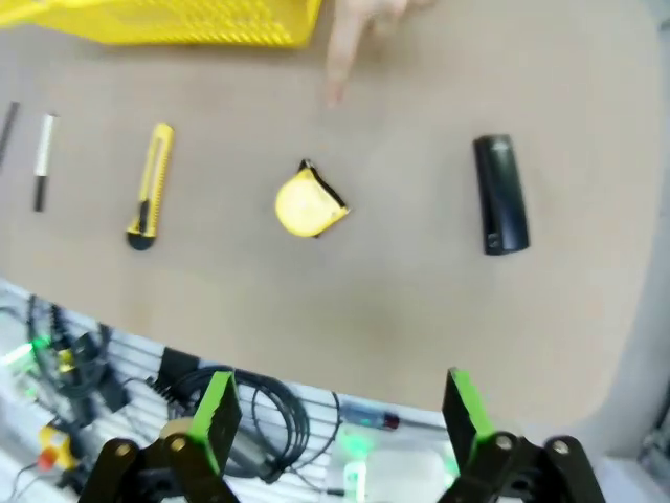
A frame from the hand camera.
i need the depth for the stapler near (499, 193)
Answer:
12.5 in
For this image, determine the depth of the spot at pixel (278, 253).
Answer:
15.3 in
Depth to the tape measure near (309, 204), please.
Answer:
14.1 in
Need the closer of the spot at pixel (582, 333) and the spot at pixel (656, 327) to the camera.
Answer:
the spot at pixel (582, 333)
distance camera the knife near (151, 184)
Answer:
15.1 in
